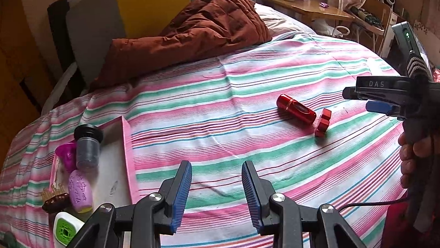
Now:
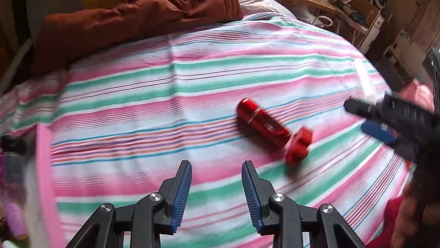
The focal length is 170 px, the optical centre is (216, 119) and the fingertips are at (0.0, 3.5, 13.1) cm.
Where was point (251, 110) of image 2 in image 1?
[287, 101]
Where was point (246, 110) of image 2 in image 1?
[283, 102]
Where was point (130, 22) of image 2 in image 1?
[188, 47]
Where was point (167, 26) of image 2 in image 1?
[216, 50]
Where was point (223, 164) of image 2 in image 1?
[271, 137]
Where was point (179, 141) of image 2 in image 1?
[240, 124]
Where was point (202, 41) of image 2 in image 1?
[245, 60]
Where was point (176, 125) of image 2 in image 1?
[236, 115]
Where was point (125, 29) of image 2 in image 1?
[184, 52]
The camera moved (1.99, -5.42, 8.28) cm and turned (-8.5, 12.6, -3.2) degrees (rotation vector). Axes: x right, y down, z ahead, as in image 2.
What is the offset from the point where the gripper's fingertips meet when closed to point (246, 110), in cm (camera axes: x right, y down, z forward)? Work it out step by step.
Match in image 1: (283, 102)
Lens distortion: small
With the camera's turn undone = (283, 102) rotated by (8.5, -12.6, 3.2) degrees = (245, 80)
Shift in y = 80 - 110 = -30 px
Pixels from centre = 80 - 119 = -39 px
Depth = (focal length * move down - pixels from centre * move ahead) / shift = (170 * (-5.42) - (-39) * 8.28) / (-30) = (-921.4 - (-322.92)) / (-30) = -598.48 / (-30) = 19.9 cm
Right of the camera = (x - centre x) * depth / focal length = (246 - 216) * 19.9 / 170 = 3.5 cm
Down from the camera = (y - centre y) * depth / focal length = (110 - 119) * 19.9 / 170 = -1.1 cm
From the fingertips = (right, down, depth) - fingertips = (3.5, -1.1, 19.9) - (0.0, 3.5, 13.1) = (3.5, -4.6, 6.8) cm
Between the fingers? no
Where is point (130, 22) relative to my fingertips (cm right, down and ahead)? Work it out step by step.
Match in image 1: (188, 47)
Lens distortion: too large to triangulate
Depth ~ 22.8 cm
Right of the camera ~ -14.7 cm
Down from the camera ~ -16.5 cm
From the fingertips = (right, down, depth) - fingertips = (-14.7, -16.5, 22.8) - (0.0, 3.5, 13.1) = (-14.7, -20.0, 9.7) cm
Between the fingers? no
